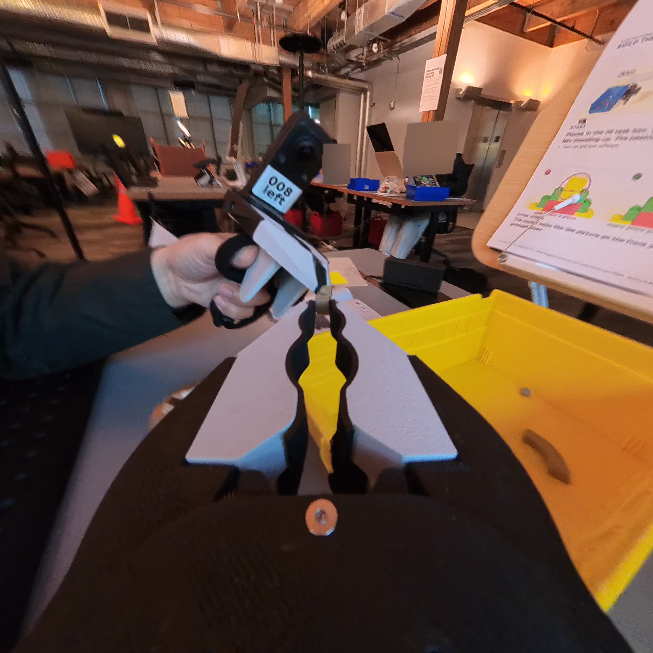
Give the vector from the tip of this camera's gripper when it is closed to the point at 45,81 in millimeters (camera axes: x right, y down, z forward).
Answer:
(-5109, -4449, 4828)

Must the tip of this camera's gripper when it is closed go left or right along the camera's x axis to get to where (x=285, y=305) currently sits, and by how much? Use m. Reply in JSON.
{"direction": "left", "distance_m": 0.030}

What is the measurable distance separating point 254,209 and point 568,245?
34.3 centimetres

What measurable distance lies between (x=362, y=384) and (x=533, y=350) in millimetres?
345

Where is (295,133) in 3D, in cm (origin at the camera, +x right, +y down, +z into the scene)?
(-2.6, -16.2, 22.9)

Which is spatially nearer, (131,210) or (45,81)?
(131,210)

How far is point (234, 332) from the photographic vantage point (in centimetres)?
44.4

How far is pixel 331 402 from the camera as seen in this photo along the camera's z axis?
292 mm

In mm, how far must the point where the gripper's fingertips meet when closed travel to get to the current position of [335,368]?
139

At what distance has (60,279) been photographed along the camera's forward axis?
0.968 ft

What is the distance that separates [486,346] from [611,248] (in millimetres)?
163

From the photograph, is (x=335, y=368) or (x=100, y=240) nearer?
(x=335, y=368)

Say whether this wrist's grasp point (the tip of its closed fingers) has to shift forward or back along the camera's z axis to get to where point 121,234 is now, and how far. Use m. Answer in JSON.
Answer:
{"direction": "forward", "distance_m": 3.640}

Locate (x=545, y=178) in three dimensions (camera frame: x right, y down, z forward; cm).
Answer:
(27.4, -18.6, 34.3)

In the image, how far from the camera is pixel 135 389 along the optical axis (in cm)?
33.0

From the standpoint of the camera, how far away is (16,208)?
343.4 cm

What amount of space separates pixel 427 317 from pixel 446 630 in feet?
0.98

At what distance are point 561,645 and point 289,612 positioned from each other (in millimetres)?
37

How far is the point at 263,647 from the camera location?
3.7 cm

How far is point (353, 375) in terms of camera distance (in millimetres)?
88

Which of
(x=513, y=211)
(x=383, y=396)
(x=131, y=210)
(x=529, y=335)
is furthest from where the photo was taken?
(x=131, y=210)

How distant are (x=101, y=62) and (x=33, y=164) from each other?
8.611 feet

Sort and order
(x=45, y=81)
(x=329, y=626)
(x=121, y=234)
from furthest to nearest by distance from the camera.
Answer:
(x=45, y=81) > (x=121, y=234) > (x=329, y=626)

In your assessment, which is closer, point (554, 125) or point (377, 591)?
point (377, 591)

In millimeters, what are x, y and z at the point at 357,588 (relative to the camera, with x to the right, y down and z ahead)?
(5, 40, 42)

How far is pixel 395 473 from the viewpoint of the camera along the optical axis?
0.197ft

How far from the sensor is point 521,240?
34.9 cm
